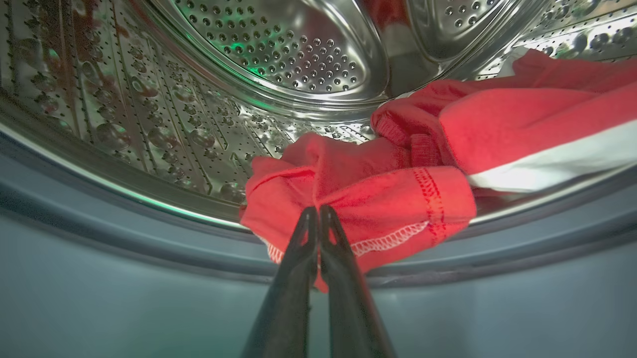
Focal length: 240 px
Depth-wise, of point <346, 18> and point <91, 253>, the nearer is point <91, 253>.
From where the picture was taken, point <384, 81> is about 36.0 centimetres away.
The range from the camera to point <348, 83> is 36.1 centimetres.
